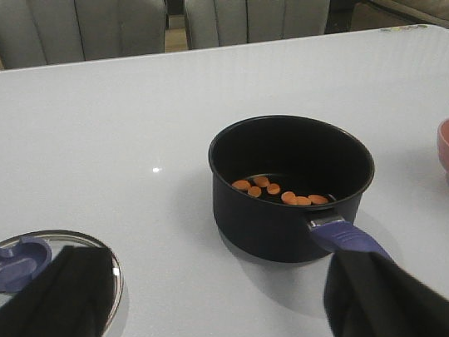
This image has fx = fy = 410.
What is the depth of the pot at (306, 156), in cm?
47.2
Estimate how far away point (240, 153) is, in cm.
49.9
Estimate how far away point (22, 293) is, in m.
0.085
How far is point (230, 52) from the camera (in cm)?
88.3
